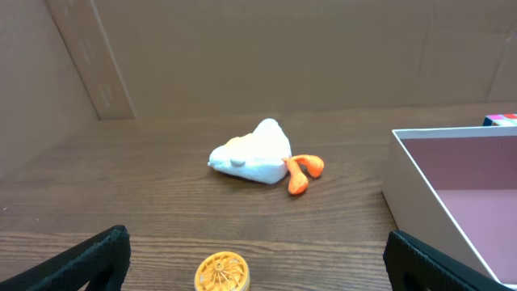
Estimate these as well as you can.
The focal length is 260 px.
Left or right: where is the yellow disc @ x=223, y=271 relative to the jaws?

left

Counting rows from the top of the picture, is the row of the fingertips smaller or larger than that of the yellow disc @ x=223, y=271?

smaller

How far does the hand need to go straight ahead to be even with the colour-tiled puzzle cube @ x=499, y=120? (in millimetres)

278

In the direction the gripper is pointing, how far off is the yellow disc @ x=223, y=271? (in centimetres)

9.8

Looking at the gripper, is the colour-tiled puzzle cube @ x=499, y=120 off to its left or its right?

right

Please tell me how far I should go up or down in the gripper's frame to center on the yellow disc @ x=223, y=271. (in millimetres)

141 down

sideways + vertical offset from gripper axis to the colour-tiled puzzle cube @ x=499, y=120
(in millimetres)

341 to the right and 57 down

